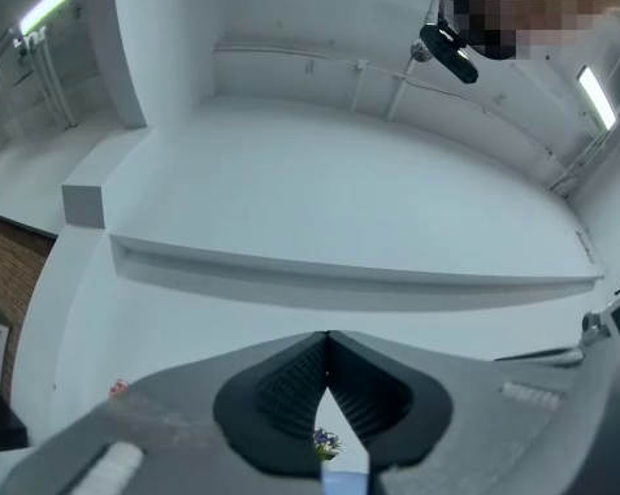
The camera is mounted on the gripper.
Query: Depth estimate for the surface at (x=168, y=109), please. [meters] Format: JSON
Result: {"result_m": 0.970}
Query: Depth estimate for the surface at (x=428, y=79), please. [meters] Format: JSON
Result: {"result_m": 1.280}
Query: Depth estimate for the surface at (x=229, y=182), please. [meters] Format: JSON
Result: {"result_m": 0.919}
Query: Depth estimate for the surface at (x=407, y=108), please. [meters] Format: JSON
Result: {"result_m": 1.421}
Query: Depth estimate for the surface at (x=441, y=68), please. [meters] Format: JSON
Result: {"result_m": 1.156}
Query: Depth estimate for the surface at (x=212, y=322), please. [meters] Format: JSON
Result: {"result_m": 0.748}
